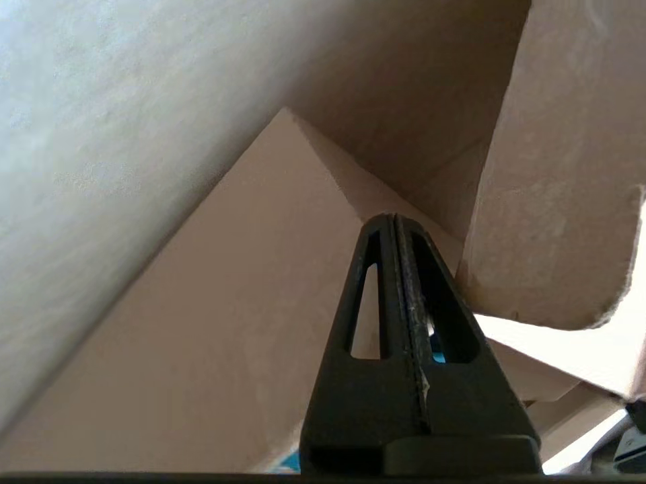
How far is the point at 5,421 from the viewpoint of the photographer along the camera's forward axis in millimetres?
300

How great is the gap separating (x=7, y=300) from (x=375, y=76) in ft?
0.795

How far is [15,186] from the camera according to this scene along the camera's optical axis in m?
0.217

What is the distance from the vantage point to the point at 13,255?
237 millimetres

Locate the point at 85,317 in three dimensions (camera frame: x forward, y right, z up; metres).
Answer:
(0.272, -0.144, -0.046)

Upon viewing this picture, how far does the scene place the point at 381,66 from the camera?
0.825 ft

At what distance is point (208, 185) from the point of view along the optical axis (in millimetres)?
254

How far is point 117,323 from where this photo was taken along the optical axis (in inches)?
10.29

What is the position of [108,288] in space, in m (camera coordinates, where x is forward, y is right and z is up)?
(0.266, -0.127, -0.027)

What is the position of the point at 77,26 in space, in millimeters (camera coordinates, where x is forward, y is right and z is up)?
(191, -104, 91)

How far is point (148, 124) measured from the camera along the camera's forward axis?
9.00 inches

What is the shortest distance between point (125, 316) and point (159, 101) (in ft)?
0.404

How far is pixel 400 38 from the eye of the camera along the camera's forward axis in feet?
0.808

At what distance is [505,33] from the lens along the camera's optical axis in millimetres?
269

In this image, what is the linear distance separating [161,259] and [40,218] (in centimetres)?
6.2
